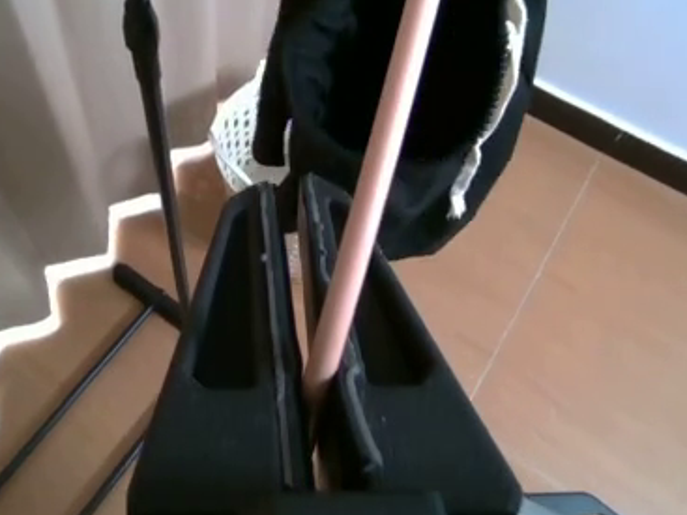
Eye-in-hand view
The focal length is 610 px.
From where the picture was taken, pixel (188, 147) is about 4.8 feet away.
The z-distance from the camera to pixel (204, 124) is 4.8 feet.
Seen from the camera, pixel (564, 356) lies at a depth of 4.8 feet.
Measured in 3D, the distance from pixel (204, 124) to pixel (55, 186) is 1.6 feet.
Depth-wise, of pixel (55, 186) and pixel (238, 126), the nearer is pixel (55, 186).
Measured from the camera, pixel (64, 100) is 3.1 feet away.
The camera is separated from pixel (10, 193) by 3.3 feet.
